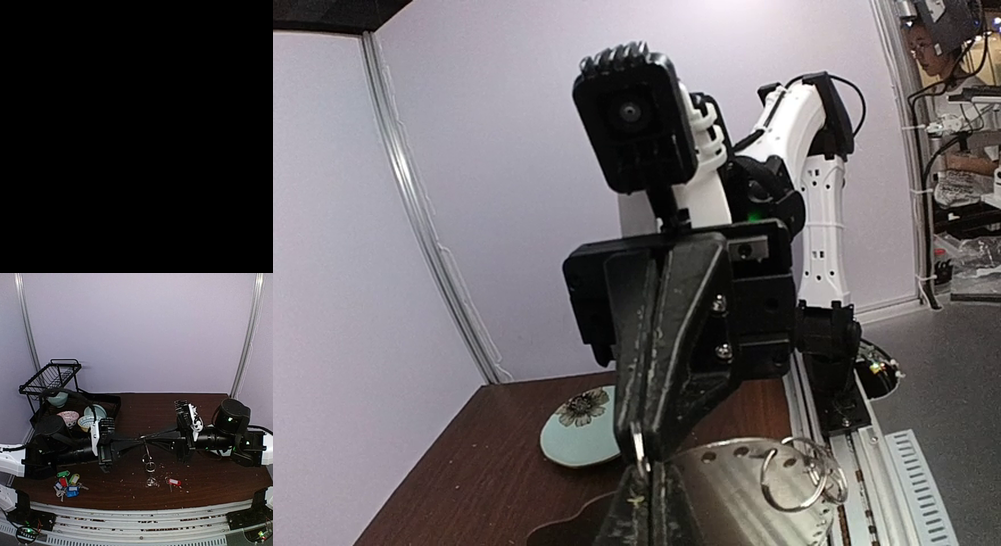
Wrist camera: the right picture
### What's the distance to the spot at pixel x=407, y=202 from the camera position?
~76.3 centimeters

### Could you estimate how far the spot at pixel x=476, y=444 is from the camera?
~64.8 centimeters

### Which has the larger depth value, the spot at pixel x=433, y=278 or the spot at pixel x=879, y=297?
The spot at pixel x=433, y=278

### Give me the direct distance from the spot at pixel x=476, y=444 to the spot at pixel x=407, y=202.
~56.3 centimeters

